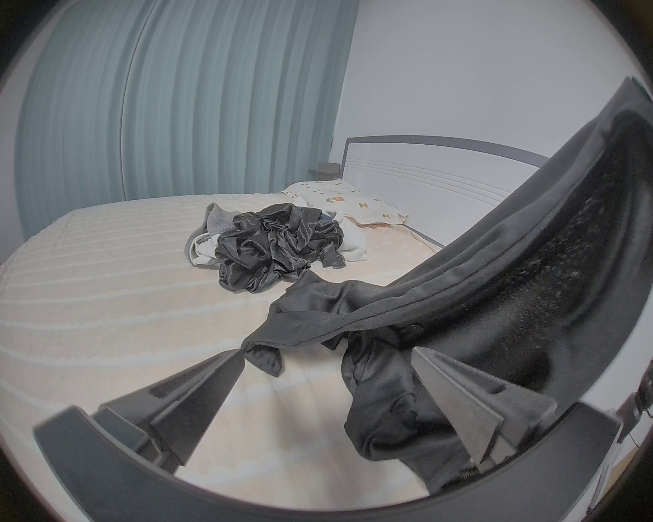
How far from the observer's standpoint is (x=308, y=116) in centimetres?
126.7

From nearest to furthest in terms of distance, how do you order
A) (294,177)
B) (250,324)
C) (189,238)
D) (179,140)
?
(250,324), (189,238), (179,140), (294,177)

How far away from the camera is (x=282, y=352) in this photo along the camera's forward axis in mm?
225

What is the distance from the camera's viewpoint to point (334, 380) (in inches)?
7.94

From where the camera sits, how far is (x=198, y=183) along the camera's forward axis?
1156 millimetres

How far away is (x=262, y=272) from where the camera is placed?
33.4cm

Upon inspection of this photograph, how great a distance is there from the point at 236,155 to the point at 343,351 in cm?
150.3

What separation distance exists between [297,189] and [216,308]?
0.918m

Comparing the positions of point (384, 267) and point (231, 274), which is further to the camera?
point (384, 267)

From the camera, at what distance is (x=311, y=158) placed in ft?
4.945

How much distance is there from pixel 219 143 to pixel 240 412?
1.559 m

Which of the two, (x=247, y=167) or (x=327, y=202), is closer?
(x=327, y=202)

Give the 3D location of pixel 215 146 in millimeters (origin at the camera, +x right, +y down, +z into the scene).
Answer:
(-820, -843, 1083)

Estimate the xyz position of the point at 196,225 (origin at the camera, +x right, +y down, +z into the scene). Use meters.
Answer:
(-0.443, -0.122, 0.538)

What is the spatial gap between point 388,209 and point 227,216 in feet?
2.311

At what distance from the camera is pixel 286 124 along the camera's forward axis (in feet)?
4.070

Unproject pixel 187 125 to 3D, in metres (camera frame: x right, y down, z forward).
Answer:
(-0.986, -0.967, 0.909)

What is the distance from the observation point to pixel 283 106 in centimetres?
113.9

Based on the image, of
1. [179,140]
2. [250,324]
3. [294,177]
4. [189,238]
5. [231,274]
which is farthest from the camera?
[294,177]

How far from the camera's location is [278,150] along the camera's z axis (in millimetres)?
1330

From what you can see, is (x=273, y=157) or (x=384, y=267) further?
(x=273, y=157)

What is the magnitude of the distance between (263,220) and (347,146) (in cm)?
112.2

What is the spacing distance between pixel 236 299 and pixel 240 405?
17.7 centimetres
